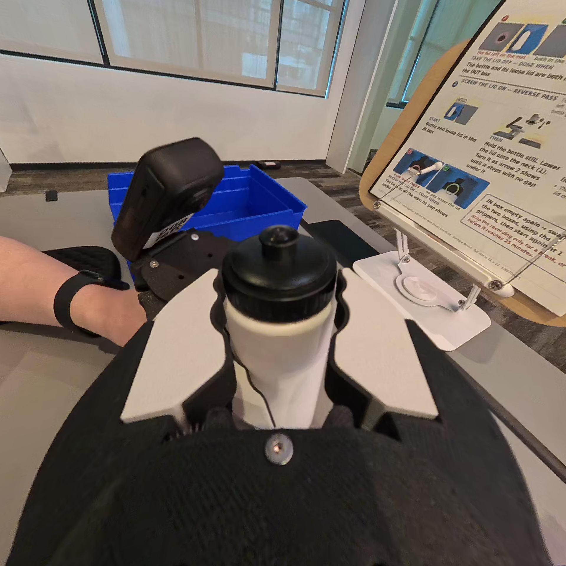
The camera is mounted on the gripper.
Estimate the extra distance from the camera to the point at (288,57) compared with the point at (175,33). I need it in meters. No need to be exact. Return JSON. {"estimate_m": 0.5}
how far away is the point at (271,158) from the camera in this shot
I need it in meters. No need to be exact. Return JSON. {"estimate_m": 3.1}
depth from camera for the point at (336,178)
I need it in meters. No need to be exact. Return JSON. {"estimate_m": 3.1}
